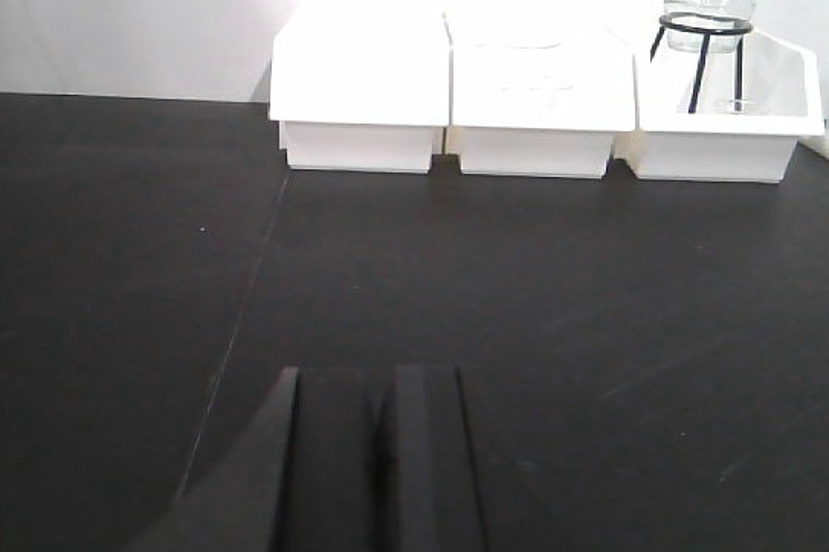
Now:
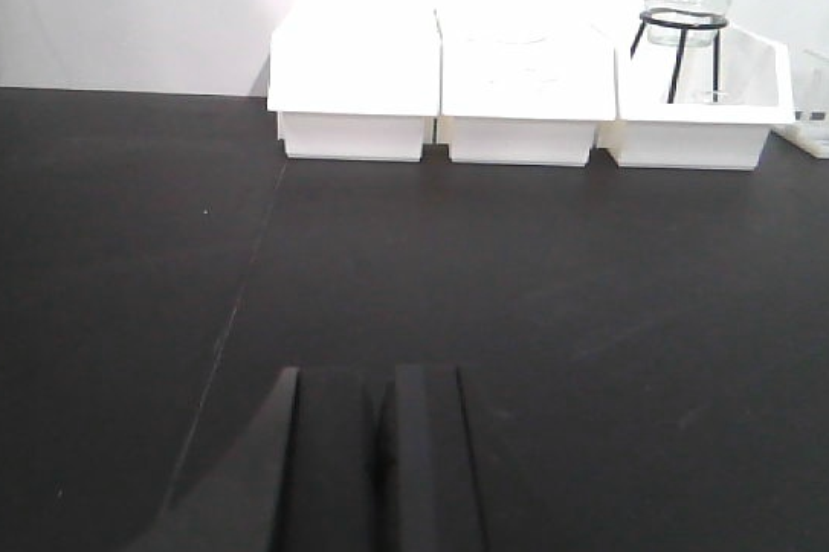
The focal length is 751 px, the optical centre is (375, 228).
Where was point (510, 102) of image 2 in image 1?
[524, 112]
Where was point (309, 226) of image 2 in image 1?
[312, 244]
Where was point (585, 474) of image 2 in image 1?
[617, 533]
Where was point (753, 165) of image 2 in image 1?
[779, 178]
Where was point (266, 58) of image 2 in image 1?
[268, 63]
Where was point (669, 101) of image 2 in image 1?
[690, 110]
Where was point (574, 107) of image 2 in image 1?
[591, 117]
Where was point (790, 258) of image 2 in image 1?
[824, 280]
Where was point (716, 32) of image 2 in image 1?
[740, 38]
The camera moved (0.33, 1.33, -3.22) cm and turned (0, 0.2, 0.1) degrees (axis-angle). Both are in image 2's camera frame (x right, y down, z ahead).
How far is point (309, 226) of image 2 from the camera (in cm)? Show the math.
Same point in image 1: (312, 244)
Lens distortion: small
With the camera's turn undone = (312, 244) rotated by (0, -0.2, -0.1) degrees = (309, 244)
Shift in y = 244 - 226 = 18 px
Pixels from centre = 244 - 228 = 16 px
Depth = (focal length * move down - pixels from centre * move ahead) / shift = (751 * 1.33 - 16 * (-3.22)) / 18 = (998.83 - (-51.52)) / 18 = 1050.35 / 18 = 58.4 cm
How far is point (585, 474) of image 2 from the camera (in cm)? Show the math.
Same point in image 1: (617, 533)
Lens distortion: small
With the camera's turn undone = (617, 533) rotated by (0, -0.2, -0.1) degrees = (615, 532)
Shift in y = 532 - 474 = 58 px
Pixels from centre = 532 - 228 = 304 px
Depth = (focal length * move down - pixels from centre * move ahead) / shift = (751 * 1.33 - 304 * (-3.22)) / 58 = (998.83 - (-978.88)) / 58 = 1977.71 / 58 = 34.1 cm
